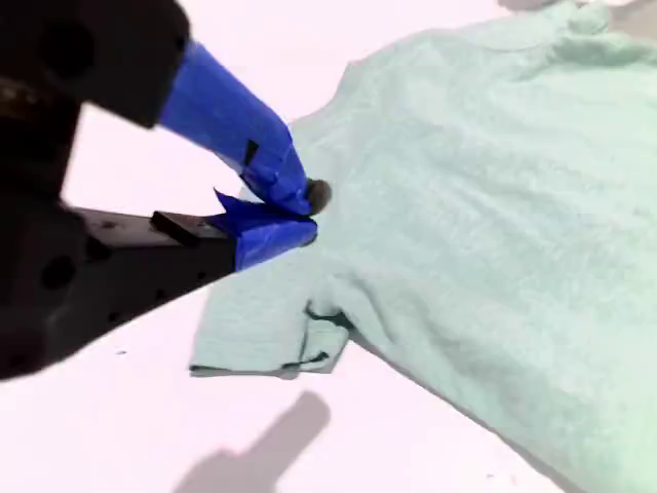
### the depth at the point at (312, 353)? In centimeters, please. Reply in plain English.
The point at (312, 353) sits 17.5 centimeters from the camera.

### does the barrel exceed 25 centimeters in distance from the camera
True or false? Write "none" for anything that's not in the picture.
none

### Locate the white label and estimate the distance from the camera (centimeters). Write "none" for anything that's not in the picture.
none

